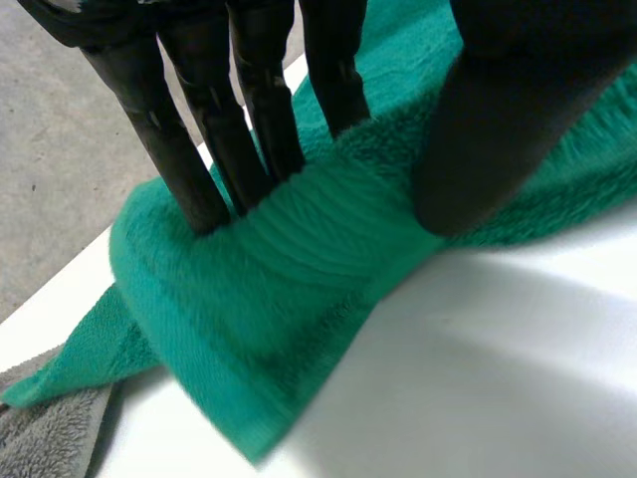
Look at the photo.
Check whether the distance from the camera to point (576, 430) exceeds 1.5 inches. Yes
whats closer to the camera point (492, 239) or point (27, 196) point (492, 239)
Estimate the distance between the camera and point (338, 408). [inches] Leave out the unit. 4.6
Straight-line distance, point (349, 336) to point (90, 182) in inches? Leave out the unit. 21.8
What depth does the camera see point (346, 341) at in inches? Leave out the unit. 5.2
Depth of point (90, 182) from the viewer in inches? Leave out the unit. 21.8
10 inches — is point (349, 336) closer than that to the camera? Yes
